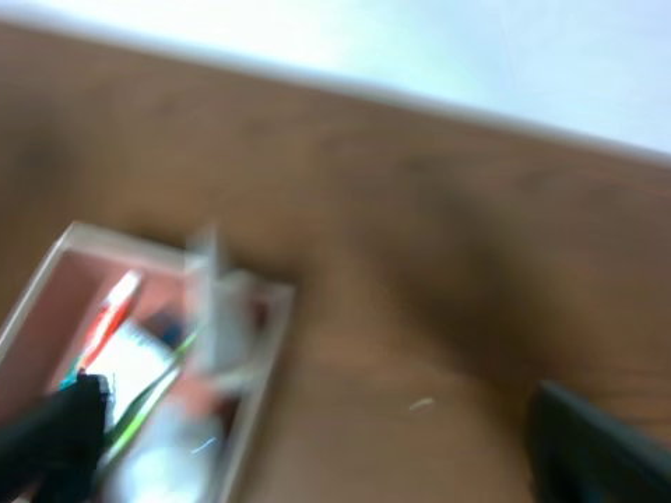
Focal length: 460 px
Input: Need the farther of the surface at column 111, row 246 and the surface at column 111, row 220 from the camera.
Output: surface at column 111, row 220
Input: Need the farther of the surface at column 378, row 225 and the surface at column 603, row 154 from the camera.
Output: surface at column 603, row 154
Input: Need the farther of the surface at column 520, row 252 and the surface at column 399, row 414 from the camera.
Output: surface at column 520, row 252
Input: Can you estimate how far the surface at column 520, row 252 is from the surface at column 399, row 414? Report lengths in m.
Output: 0.22
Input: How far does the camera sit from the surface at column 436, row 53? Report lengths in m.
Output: 0.53
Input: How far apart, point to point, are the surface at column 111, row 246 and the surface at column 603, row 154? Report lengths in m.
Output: 0.57
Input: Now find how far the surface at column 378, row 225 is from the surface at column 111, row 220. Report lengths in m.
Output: 0.29
